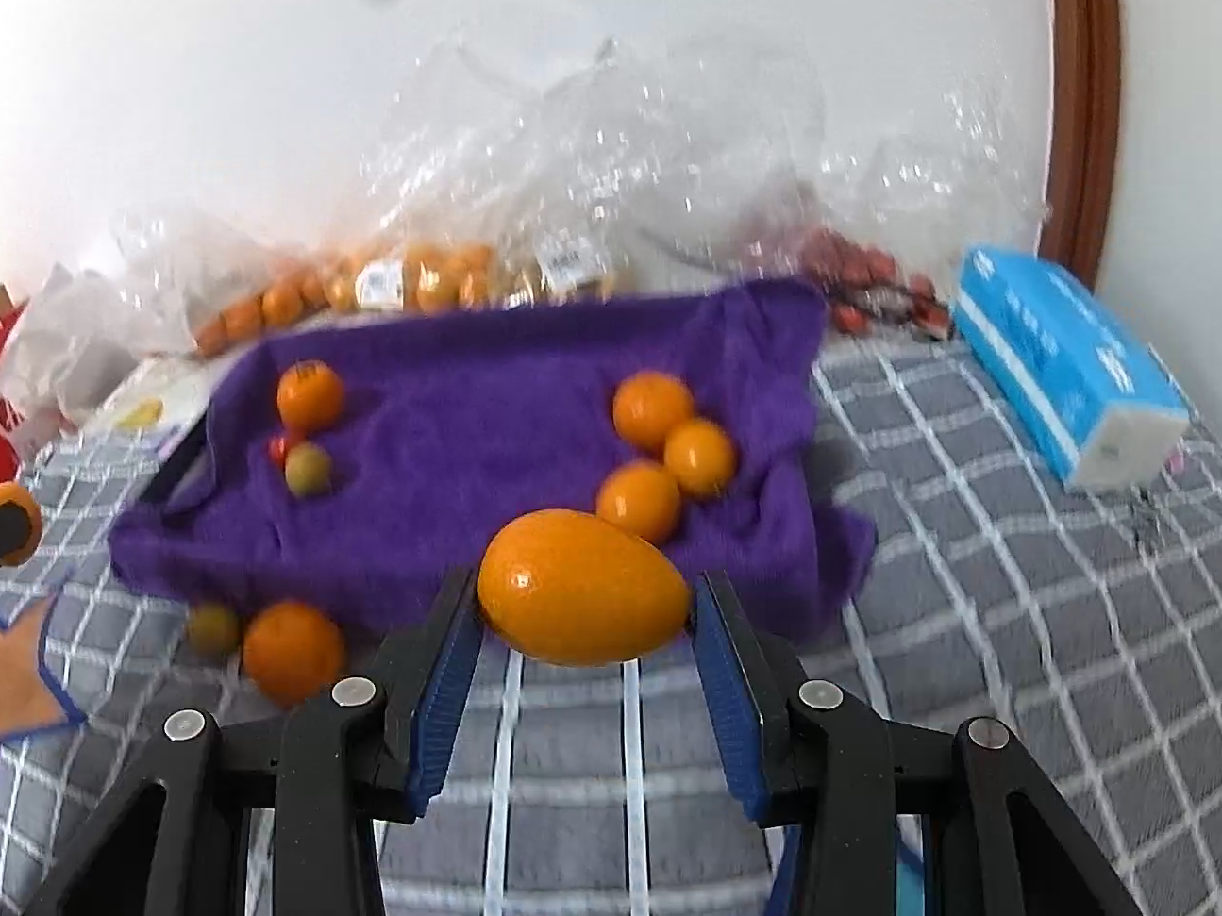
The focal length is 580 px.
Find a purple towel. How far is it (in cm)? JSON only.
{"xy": [474, 420], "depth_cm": 31.6}
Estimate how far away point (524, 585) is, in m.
0.101
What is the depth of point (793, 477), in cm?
21.0
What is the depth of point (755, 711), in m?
0.073
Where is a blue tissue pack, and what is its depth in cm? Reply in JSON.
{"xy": [1040, 360], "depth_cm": 22.8}
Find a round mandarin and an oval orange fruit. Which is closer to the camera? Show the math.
Round mandarin: pixel (652, 403), depth ≈ 26.6 cm
Oval orange fruit: pixel (636, 497), depth ≈ 22.2 cm
Comparison: 22.2 < 26.6
Answer: oval orange fruit
